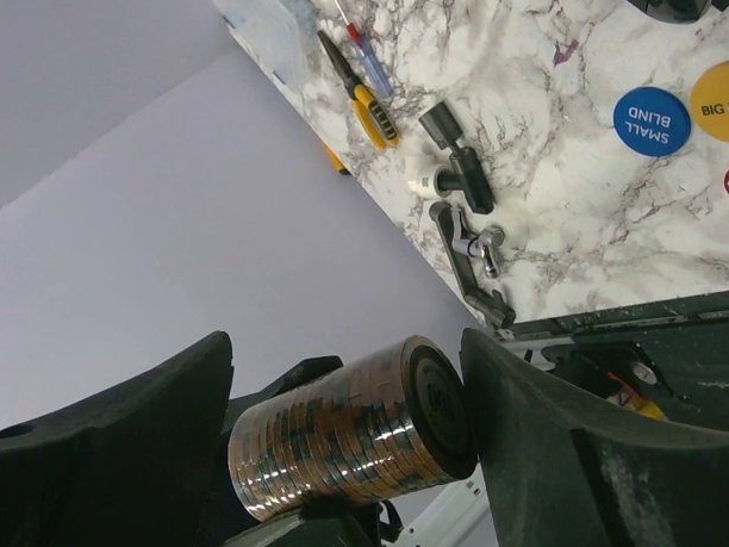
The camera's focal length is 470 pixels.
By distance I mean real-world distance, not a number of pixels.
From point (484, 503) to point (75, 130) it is 848 millimeters.
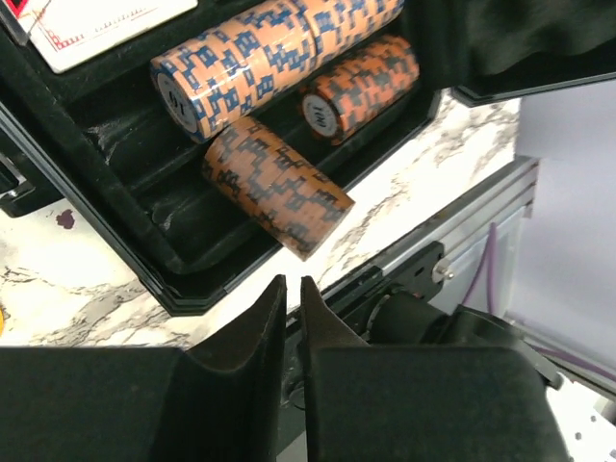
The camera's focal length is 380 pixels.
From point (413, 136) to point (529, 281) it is 455 millimeters.
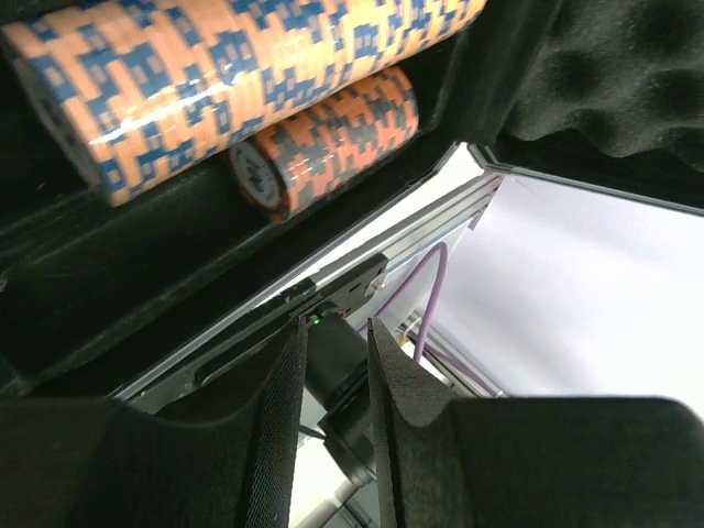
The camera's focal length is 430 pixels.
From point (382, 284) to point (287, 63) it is 354 millimeters.
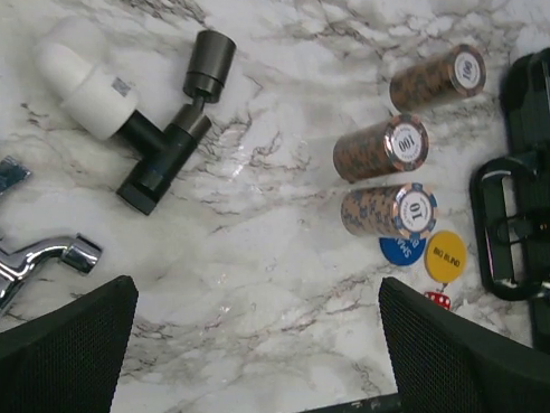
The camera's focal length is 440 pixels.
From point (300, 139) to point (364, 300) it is 144 millimeters.
